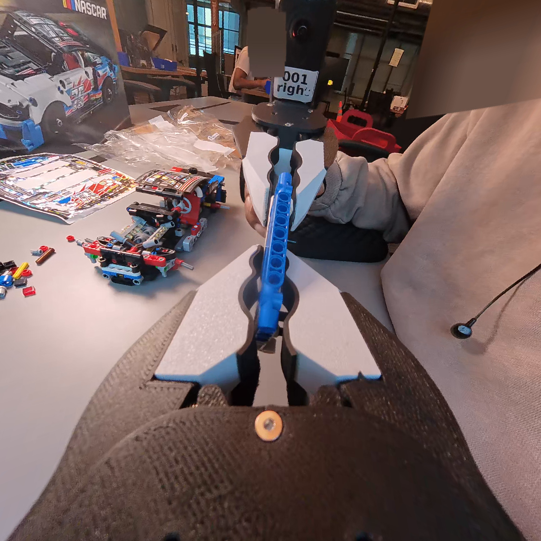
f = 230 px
- The table located at x=73, y=336 closer than 5 in to the lens? Answer yes or no.
= no
- Judging by depth only, is the blue beam located at x=276, y=234 nearer to the viewer than the car located at x=164, y=225? Answer yes or no.
= yes
- How far is pixel x=304, y=89 from me, looking through this camera (inches)? Roughly is fine. Just the number.
= 9
- Depth to pixel x=399, y=303, please. Report lengths in inches. Roughly is fine. Just the number.
= 10
- Please determine how far apart the blue beam located at x=276, y=234 and the table located at x=73, y=336 are. Report lengths in inches. Roughly is fine. Just the number.
= 8
- What's the distance from my viewpoint to pixel x=536, y=121 (inches)? Roughly is fine. Just the number.
= 7
